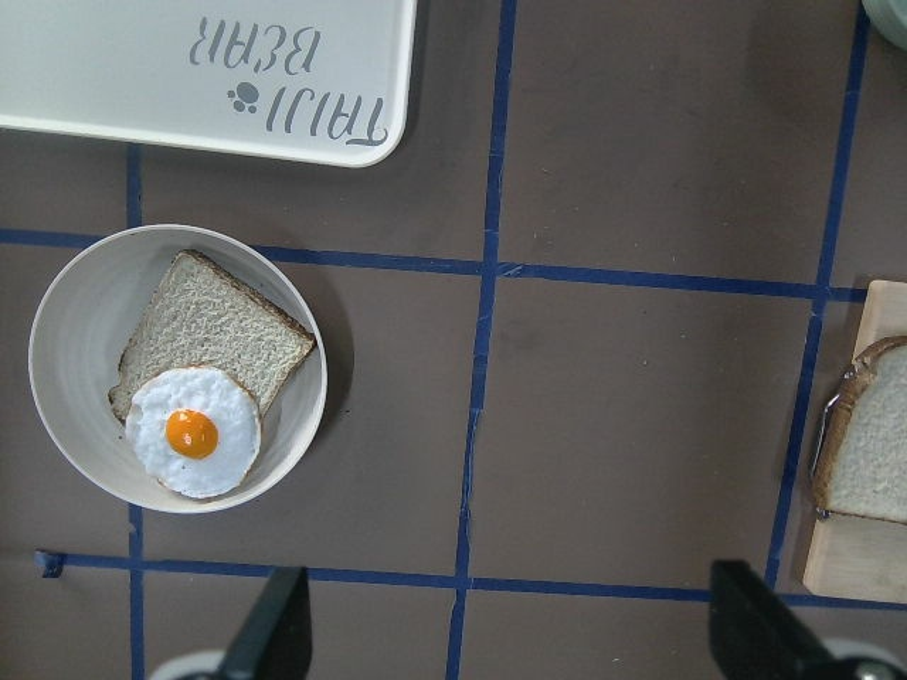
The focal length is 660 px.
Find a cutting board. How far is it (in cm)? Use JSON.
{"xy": [858, 556], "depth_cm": 48.6}
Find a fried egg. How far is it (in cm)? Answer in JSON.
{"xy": [193, 421], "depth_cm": 44.3}
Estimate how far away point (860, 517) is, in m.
0.481
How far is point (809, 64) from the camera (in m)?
0.439
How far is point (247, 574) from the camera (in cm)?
49.9
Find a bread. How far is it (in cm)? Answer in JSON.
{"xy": [860, 471], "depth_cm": 46.1}
